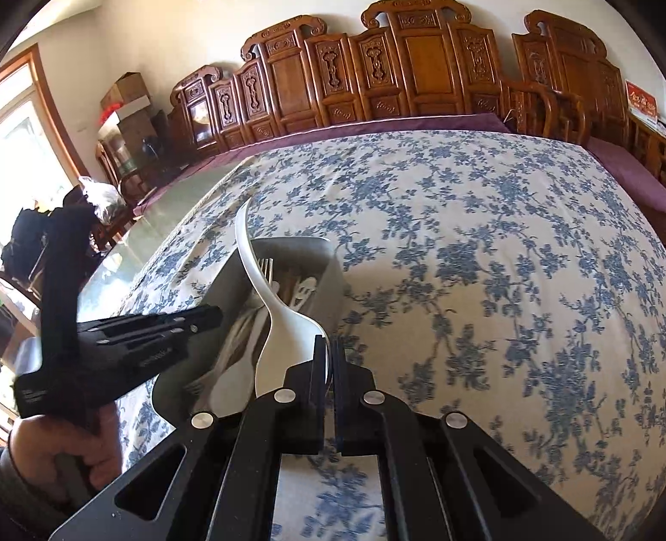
Prompt: Compute the depth of the point at <401, 355> in camera coordinates.
a: 204 millimeters
b: 109 millimeters
Response: a

Prompt: For this image, is the point at <477, 220> less than 400 millimeters away from the camera?
a: No
b: Yes
Response: b

Prompt: Find the depth of the point at <522, 443>.
a: 218 millimeters
b: 121 millimeters
c: 393 millimeters
d: 67 millimeters
Response: b

Prompt: Is it the point at <540, 393> or the point at <261, 337> that's closer to the camera?
a: the point at <261, 337>
b: the point at <540, 393>
Response: b

Prompt: What's the range from the camera to the point at <346, 309>?
a: 253 millimeters
b: 435 millimeters
Response: a

Prompt: How far are the point at <540, 393> and the point at <522, 443> from each other?
a: 43 millimeters
b: 24 millimeters
Response: a

Prompt: 70 millimeters: is the point at <509, 399> farther than that from the camera?
a: Yes
b: No
Response: a

